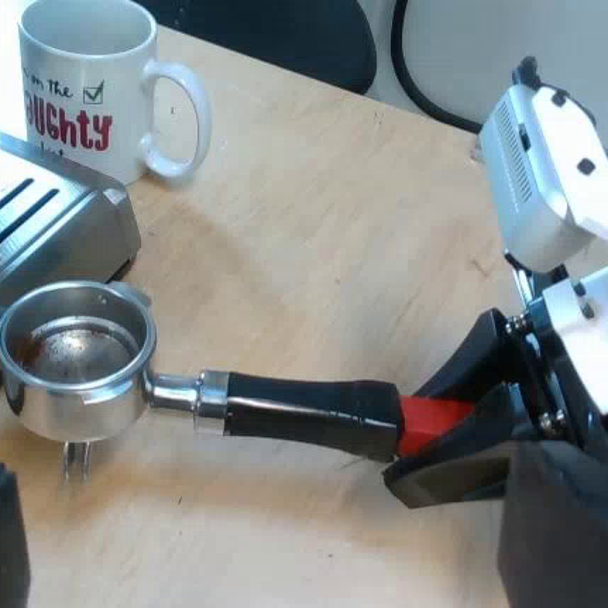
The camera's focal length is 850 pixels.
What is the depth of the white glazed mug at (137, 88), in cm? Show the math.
Actual size ≈ 10.8 cm
Edge pixels: (23, 88), (203, 88)
Size in the image = 203 - 23 = 180 px
Depth = focal length × actual size / size in the image = 850 × 10.8 / 180 = 51.0 cm
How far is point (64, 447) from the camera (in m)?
0.405
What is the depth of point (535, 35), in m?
1.350
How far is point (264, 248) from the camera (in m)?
0.527
